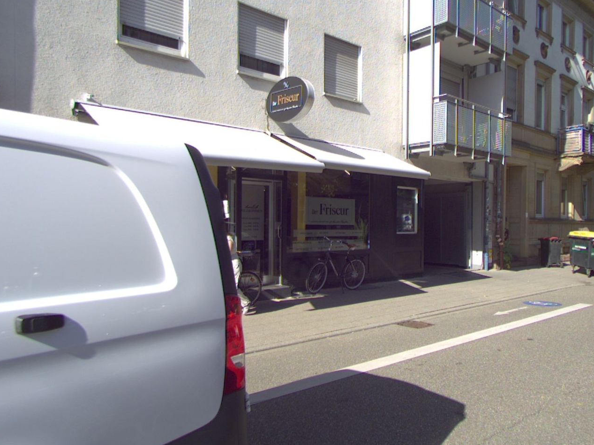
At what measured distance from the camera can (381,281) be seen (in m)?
11.5

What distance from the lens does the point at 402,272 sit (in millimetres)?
12106

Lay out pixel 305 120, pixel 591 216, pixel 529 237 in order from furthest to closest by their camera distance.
pixel 591 216
pixel 529 237
pixel 305 120

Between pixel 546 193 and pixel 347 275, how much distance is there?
11.7 m

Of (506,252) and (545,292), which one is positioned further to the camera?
(506,252)

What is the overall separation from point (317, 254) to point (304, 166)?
119 inches

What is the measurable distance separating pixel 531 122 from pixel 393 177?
8151 millimetres

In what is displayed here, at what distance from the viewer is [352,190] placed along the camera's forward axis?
11.2 m

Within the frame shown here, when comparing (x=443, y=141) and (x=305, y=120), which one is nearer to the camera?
(x=305, y=120)

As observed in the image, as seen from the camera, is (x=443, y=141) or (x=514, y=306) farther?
(x=443, y=141)

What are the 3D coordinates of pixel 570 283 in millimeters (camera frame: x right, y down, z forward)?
(7323, 1567, 12280)

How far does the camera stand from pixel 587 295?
406 inches

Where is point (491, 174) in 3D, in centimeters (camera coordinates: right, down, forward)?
(627, -149, 1480)

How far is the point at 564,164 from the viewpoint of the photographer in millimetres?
17886

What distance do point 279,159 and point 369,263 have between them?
4943mm

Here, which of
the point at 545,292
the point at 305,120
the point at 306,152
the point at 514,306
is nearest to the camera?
the point at 306,152

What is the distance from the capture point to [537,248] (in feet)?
55.0

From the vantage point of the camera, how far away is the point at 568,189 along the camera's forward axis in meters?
19.3

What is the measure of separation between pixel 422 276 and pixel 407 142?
136 inches

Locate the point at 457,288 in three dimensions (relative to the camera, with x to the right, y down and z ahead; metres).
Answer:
(3.82, 1.50, 10.93)

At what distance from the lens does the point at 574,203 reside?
19.2 metres

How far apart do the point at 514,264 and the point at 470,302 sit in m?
7.34

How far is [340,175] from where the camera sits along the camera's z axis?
467 inches
